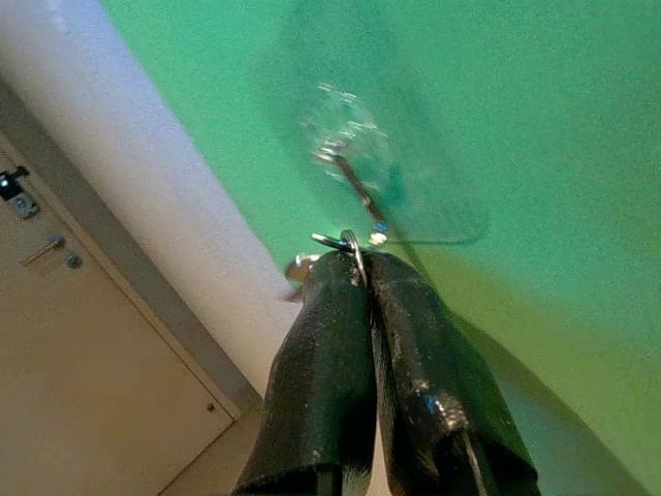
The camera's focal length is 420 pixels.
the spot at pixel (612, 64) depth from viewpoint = 5.0 cm
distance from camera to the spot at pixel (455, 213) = 8.1 cm
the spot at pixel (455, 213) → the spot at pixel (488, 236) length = 0.7 cm
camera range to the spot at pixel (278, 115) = 10.6 cm
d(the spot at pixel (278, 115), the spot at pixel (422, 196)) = 4.5 cm
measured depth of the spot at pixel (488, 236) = 7.8 cm
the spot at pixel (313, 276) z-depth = 9.1 cm
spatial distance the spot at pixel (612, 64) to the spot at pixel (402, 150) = 3.8 cm
